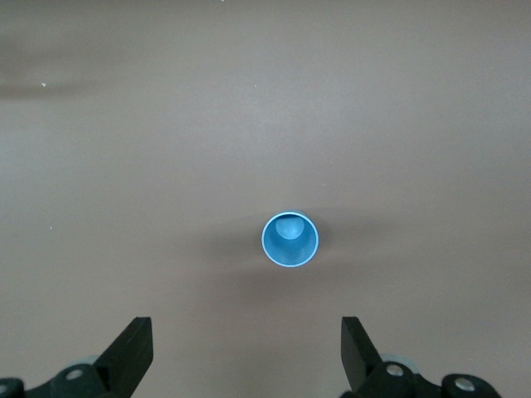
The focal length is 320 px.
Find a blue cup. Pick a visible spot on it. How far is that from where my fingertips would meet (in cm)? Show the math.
Where the fingertips would meet: pixel (247, 324), depth ≈ 16.4 cm
Blue cup: pixel (290, 236), depth ≈ 54.7 cm
Ahead = object depth - fingertip depth = 54.7 - 16.4 = 38.3 cm
Right of the fingertips ≈ 4.9 cm
Down from the fingertips ≈ -0.4 cm
Total distance = sqrt(ahead^2 + right^2 + down^2) = sqrt(38.3^2 + 4.9^2 + (-0.4)^2) = 38.6 cm
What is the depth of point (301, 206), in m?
0.542
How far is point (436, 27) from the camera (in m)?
0.491
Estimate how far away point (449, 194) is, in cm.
52.9
